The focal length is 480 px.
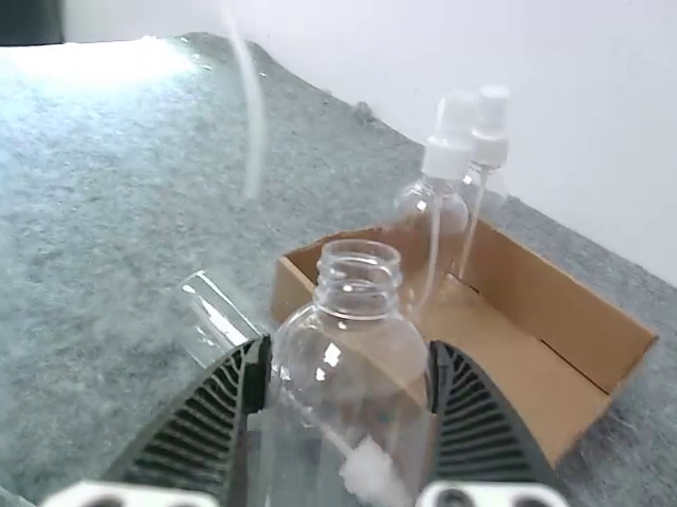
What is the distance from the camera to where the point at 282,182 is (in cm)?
42.3

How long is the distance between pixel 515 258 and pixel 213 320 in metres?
0.20

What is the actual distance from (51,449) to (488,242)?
279 millimetres

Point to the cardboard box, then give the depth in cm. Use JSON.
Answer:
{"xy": [550, 317], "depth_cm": 32.2}

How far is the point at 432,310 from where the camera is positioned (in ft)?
1.09

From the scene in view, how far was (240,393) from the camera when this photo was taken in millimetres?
104

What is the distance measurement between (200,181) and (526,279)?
10.22 inches

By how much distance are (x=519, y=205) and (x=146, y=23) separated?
2.535 ft

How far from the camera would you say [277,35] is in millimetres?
689

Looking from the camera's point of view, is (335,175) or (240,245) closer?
(240,245)

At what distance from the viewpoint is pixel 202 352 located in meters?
0.26

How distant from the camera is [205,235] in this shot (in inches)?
13.10

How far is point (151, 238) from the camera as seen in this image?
32.0cm

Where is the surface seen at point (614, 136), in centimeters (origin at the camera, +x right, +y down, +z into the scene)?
(25.2, -11.2, 45.3)

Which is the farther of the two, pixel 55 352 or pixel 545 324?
pixel 545 324

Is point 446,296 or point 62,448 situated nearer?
point 62,448

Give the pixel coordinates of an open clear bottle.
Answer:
(211, 306)

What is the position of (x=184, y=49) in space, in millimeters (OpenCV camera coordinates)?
(-238, -299, 697)

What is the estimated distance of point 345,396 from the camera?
11.2cm
